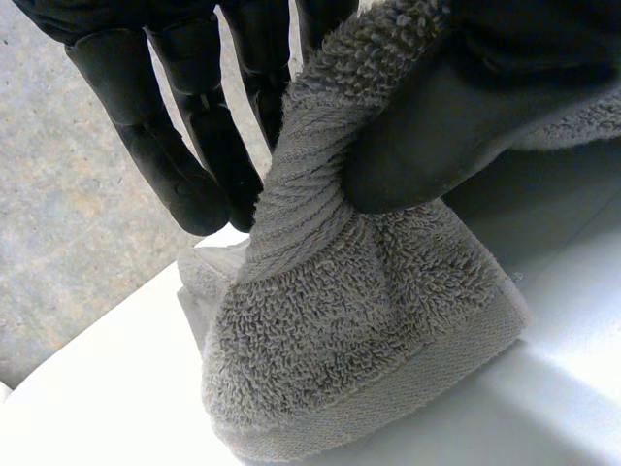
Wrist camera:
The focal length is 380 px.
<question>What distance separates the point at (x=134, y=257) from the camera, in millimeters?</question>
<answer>610 millimeters</answer>
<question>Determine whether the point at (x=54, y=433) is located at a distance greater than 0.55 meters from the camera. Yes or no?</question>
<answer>no</answer>
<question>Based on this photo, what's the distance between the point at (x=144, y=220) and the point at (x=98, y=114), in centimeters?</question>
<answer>17.0 centimeters</answer>
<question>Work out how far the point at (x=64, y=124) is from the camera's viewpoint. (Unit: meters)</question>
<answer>0.547 meters</answer>
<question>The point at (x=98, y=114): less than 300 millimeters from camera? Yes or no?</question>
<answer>no</answer>
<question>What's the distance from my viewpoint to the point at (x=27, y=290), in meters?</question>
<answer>0.564 meters</answer>
